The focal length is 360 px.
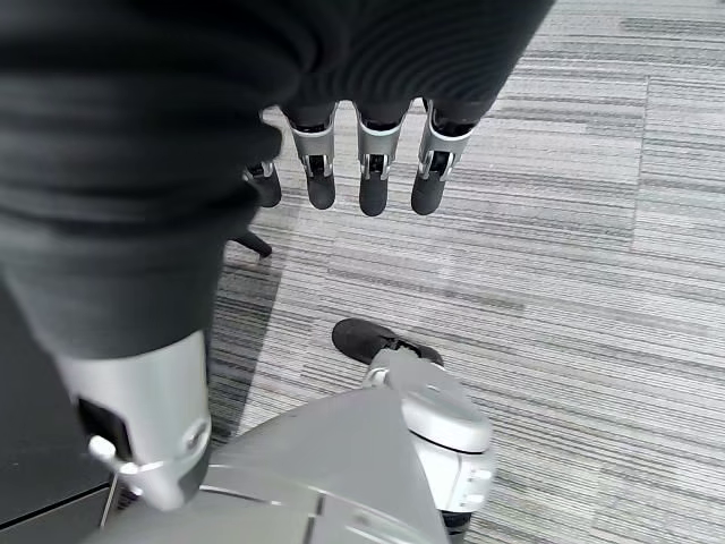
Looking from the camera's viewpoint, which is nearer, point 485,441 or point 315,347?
point 485,441

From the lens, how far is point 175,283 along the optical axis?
63 millimetres

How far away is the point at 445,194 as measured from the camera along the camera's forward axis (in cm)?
63.5

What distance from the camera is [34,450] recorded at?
315 mm

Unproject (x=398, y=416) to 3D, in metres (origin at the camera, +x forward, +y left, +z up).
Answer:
(0.226, -0.033, -0.080)

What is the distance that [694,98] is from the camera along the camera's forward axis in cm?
56.1

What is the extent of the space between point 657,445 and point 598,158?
1.441 ft

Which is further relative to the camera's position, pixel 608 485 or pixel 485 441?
pixel 608 485

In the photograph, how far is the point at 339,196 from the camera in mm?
686

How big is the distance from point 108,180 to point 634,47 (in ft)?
2.799

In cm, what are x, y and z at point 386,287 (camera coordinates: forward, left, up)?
(63.4, -7.4, 0.4)

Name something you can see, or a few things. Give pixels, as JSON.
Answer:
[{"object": "striped grey floor", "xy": [588, 262]}]

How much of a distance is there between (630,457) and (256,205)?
2.142ft

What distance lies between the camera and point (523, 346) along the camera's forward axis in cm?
56.5

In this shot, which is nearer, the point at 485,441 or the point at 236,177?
the point at 236,177

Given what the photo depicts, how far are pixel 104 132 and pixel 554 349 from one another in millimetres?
627

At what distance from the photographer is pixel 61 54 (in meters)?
0.040

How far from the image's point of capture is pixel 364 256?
2.146 feet
